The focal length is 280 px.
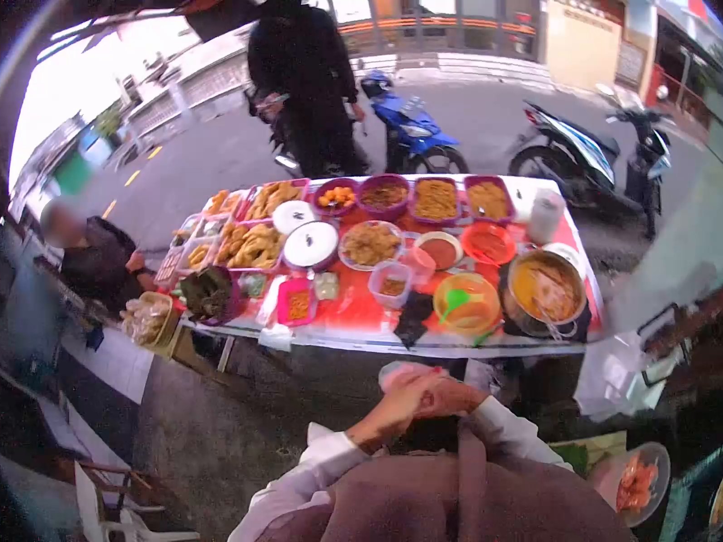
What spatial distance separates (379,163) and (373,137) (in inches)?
8.19

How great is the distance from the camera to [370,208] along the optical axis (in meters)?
1.101

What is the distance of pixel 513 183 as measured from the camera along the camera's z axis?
1020mm

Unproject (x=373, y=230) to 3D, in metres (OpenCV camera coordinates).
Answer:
(0.038, -0.135, 0.915)

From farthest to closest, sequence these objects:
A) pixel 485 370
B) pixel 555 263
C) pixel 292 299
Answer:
1. pixel 485 370
2. pixel 292 299
3. pixel 555 263

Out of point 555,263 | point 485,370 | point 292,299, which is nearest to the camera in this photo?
point 555,263

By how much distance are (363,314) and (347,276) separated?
15.2 cm

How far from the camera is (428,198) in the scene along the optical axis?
1.081m

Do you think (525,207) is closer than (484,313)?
No

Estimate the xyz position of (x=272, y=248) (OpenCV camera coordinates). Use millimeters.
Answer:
(-359, -92, 1075)

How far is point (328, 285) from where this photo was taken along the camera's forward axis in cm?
95.3

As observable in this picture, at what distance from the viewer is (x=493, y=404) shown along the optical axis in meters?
0.395

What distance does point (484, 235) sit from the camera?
36.03 inches

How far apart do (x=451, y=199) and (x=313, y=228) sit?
22.02 inches

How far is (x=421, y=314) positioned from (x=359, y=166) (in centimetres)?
124.6

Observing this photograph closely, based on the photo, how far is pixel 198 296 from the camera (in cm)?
89.0

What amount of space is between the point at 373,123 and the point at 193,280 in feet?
4.174

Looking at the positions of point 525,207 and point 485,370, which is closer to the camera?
point 525,207

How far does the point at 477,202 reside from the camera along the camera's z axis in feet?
3.178

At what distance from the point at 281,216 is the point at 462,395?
0.951m

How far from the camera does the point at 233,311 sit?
0.956 m

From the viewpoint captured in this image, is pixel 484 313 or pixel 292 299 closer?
pixel 484 313

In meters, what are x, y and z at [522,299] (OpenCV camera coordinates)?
(0.457, 0.078, 0.692)
